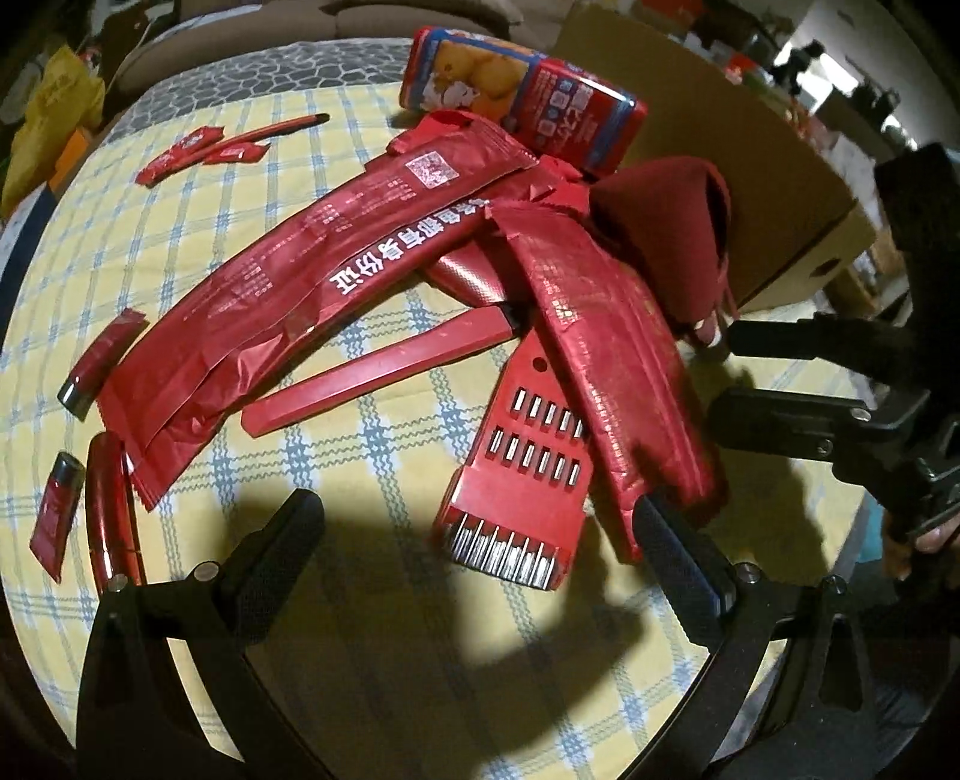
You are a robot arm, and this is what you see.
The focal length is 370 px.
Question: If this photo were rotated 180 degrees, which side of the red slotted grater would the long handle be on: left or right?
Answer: right

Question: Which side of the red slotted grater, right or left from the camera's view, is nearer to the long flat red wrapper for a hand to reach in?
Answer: left

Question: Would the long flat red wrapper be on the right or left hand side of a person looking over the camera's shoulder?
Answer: left

